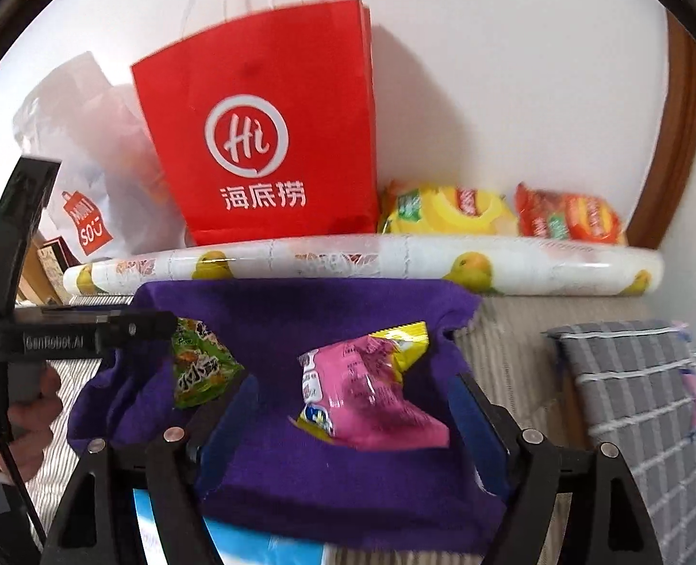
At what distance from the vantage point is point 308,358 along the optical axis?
19.2 cm

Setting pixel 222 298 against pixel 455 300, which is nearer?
pixel 455 300

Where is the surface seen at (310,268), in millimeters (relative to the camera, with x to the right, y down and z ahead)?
(-34, -13, 264)

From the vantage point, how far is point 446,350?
0.661 ft

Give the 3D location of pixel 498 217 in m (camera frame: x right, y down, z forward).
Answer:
(0.175, -0.078, 0.310)

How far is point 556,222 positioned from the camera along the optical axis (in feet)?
0.989

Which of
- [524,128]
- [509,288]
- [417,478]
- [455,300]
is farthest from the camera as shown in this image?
[524,128]

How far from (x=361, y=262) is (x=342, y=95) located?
0.478 ft

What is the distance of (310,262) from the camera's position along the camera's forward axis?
10.34 inches

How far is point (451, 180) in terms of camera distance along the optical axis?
369 mm

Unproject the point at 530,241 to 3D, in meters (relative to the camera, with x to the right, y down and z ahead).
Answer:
(0.178, -0.042, 0.249)

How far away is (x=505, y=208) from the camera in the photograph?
320 mm

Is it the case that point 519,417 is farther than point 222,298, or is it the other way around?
point 222,298

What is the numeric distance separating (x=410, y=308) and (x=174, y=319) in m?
0.183

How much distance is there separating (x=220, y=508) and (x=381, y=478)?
112 millimetres

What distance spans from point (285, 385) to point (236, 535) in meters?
0.132

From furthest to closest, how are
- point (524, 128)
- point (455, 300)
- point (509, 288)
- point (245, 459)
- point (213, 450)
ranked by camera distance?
point (524, 128) → point (509, 288) → point (455, 300) → point (245, 459) → point (213, 450)

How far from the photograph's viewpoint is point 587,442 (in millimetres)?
141

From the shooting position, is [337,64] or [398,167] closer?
[337,64]

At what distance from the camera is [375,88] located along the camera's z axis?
11.71 inches

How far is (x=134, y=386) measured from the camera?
218mm

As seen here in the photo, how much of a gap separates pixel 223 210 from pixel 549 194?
0.402 m

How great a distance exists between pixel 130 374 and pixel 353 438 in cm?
22.1
